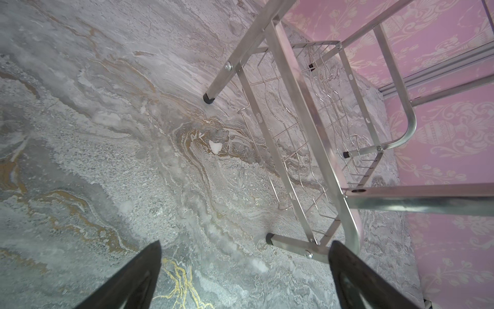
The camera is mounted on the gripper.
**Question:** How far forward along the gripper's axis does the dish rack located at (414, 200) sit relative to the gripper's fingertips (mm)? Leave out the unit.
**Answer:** 26

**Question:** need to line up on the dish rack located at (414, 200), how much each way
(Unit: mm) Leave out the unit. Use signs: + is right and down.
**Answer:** [+112, -10]

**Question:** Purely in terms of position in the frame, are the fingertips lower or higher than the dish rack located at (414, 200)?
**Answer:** lower

